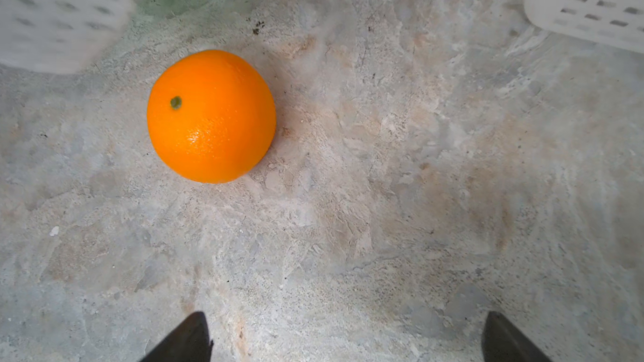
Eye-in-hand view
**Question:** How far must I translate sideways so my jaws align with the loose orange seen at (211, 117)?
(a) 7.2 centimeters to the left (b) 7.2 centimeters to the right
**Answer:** a

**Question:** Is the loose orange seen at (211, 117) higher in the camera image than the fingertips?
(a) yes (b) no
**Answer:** a

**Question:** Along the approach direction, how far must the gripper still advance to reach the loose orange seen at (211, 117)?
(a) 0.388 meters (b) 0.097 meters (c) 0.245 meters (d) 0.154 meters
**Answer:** b

